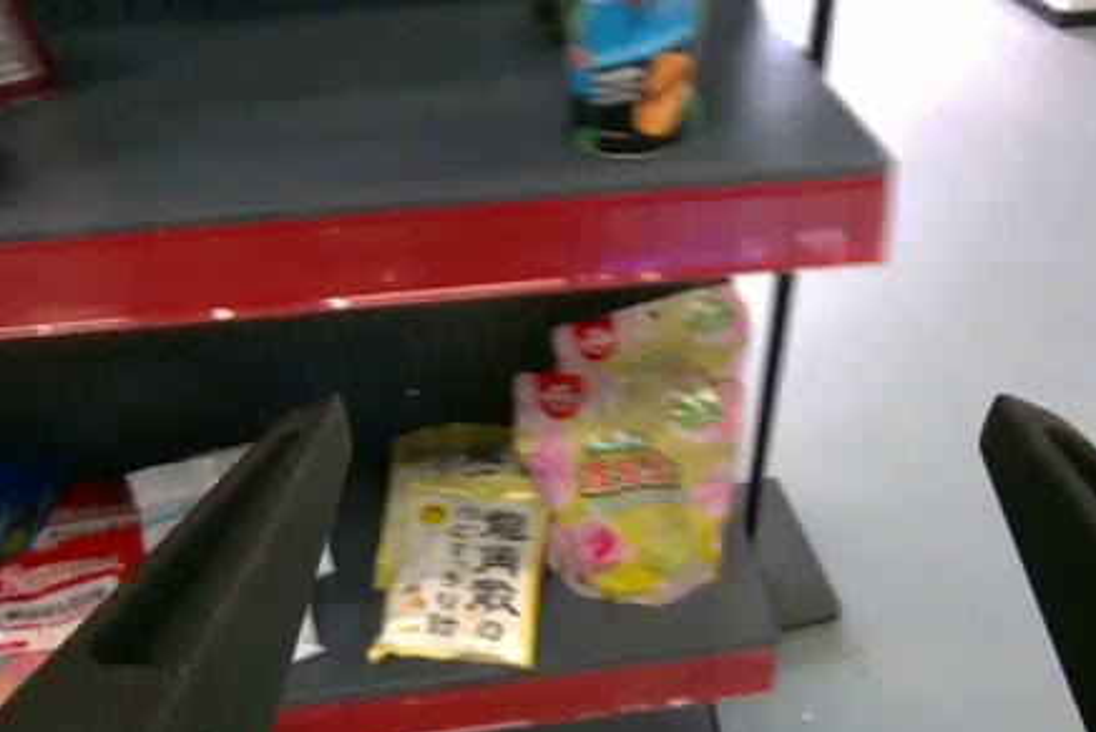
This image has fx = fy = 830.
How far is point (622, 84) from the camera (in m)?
0.363
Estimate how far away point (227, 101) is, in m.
0.458
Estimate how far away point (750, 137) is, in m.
0.401
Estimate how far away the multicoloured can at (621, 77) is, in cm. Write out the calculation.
Actual size ~ 5.8 cm
Edge pixels: (566, 77), (695, 77)
Size in the image = 695 - 566 = 129 px
Distance = focal length * actual size / size in the image = 830 * 5.8 / 129 = 37.3 cm
